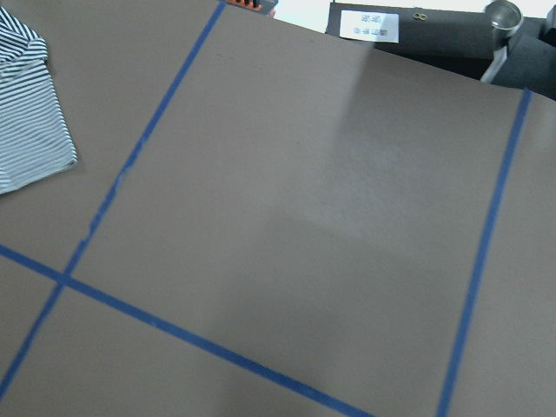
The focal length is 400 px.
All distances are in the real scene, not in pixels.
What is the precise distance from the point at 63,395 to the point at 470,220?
45.7 cm

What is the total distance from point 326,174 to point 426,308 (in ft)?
0.588

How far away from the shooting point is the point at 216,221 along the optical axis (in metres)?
0.448

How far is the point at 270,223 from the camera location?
1.460ft

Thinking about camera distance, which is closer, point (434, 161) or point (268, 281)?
point (268, 281)

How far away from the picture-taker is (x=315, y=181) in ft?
1.508

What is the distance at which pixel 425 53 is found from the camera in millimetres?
532

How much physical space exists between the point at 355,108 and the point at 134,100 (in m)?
0.275

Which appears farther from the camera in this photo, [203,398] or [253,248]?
[253,248]

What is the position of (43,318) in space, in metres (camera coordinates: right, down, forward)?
(-0.246, 0.117, 0.420)

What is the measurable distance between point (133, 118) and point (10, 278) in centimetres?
22.6

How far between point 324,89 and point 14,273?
413 mm

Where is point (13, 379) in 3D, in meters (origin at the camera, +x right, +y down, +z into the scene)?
(-0.267, 0.173, 0.401)

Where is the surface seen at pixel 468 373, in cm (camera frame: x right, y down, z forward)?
(18.4, 16.2, 38.9)

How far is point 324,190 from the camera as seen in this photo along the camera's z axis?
455 millimetres

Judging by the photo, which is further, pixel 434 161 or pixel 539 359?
pixel 434 161

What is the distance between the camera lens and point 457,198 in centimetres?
44.7

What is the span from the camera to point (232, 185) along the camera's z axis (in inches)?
18.16

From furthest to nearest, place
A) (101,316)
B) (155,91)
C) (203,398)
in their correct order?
(155,91) → (101,316) → (203,398)

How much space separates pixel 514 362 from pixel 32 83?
644 millimetres

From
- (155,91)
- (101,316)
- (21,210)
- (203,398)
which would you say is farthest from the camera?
(155,91)

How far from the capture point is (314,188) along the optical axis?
45.7 centimetres

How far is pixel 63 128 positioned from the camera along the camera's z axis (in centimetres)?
49.2
